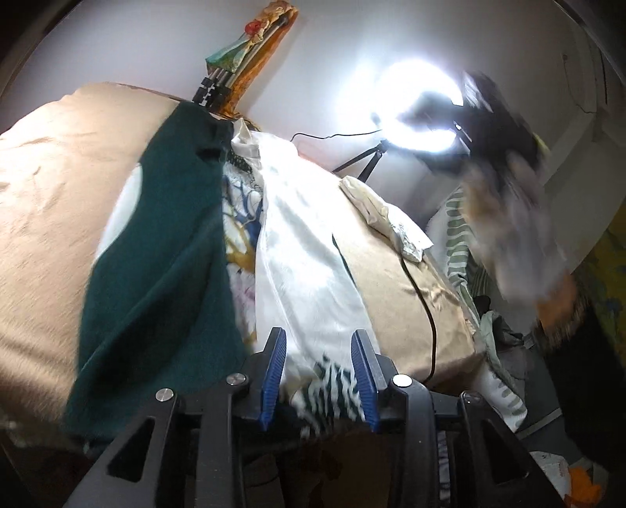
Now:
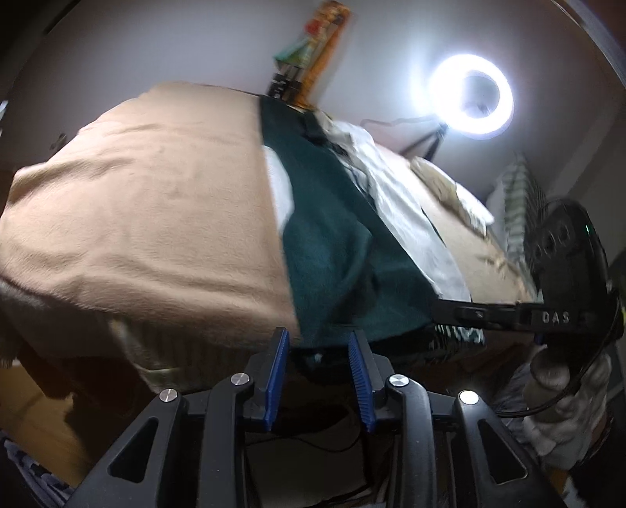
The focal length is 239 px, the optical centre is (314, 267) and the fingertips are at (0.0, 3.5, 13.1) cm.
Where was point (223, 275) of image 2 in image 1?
[20, 335]
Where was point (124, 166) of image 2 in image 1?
[1, 192]
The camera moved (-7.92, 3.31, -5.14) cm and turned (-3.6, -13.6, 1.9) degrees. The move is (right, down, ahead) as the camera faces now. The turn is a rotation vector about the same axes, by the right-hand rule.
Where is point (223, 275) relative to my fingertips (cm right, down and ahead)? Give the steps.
Match in image 1: (20, 335)
Lens distortion: too large to triangulate
Depth ~ 13.8 cm
Right of the camera ~ -5.6 cm
Down from the camera ~ 0.5 cm
From the fingertips = (right, down, depth) - fingertips = (-5.6, 0.5, 13.8) - (0.0, 3.5, 13.1) = (-5.6, -3.0, 0.7) cm
Between the fingers? no
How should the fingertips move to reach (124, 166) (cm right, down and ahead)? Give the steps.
Match in image 1: (1, 192)
Lens distortion: too large to triangulate
Depth ~ 15.8 cm
Right of the camera ~ -18.2 cm
Down from the camera ~ -9.7 cm
From the fingertips = (right, down, depth) - fingertips = (-18.2, -9.7, 15.8) - (0.0, 3.5, 13.1) = (-18.2, -13.2, 2.7) cm
Between the fingers? no
